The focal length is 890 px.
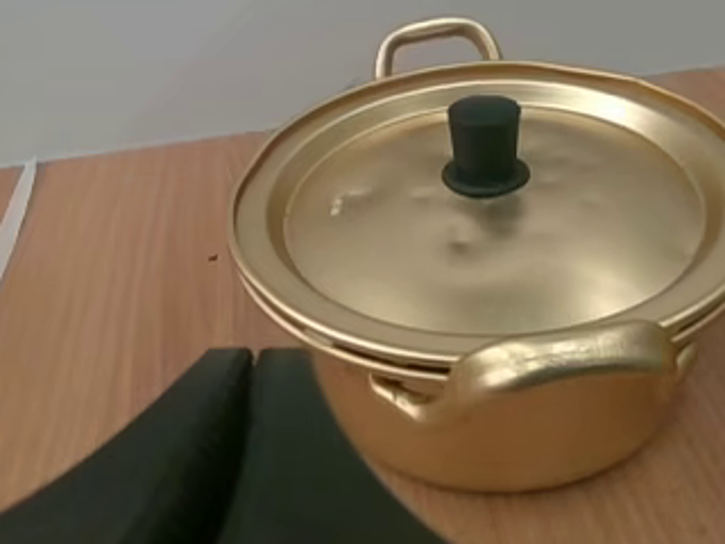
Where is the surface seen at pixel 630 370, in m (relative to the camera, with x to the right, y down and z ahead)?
(0.058, 0.021, 0.198)

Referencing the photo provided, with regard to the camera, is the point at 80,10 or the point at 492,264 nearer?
the point at 492,264

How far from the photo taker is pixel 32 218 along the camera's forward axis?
1.454 ft

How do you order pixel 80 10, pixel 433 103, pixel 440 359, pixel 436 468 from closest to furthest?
pixel 440 359, pixel 436 468, pixel 433 103, pixel 80 10

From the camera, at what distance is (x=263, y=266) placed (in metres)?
0.268

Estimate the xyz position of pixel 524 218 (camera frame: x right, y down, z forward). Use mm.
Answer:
(48, -16, 266)

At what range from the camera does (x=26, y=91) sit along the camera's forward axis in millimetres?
463

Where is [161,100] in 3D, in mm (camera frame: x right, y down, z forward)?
(-110, -94, 475)

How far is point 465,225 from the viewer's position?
26.7cm

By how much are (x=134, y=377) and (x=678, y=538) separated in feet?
0.646

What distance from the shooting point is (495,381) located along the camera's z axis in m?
0.199

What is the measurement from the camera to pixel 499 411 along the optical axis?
23.9 cm

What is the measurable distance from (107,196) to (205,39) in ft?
0.316

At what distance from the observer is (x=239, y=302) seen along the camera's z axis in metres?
0.372

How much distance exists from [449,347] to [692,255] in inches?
3.19

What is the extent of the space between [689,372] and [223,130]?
28.3cm

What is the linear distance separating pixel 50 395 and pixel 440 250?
16.8cm

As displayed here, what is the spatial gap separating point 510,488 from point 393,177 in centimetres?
10.4

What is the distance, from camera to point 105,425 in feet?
1.064

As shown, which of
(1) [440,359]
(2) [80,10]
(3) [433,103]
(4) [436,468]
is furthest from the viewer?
(2) [80,10]

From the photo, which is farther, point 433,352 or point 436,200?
point 436,200

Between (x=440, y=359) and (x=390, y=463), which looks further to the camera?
(x=390, y=463)

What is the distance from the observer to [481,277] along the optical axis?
252mm
